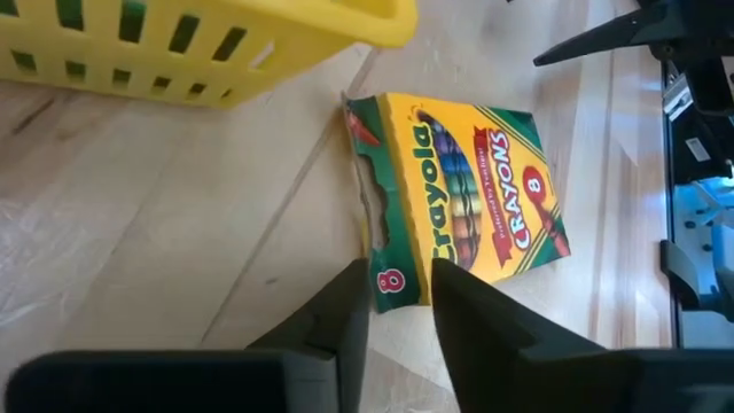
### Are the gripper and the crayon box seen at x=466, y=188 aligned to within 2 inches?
yes

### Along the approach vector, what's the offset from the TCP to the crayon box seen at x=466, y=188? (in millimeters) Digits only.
39

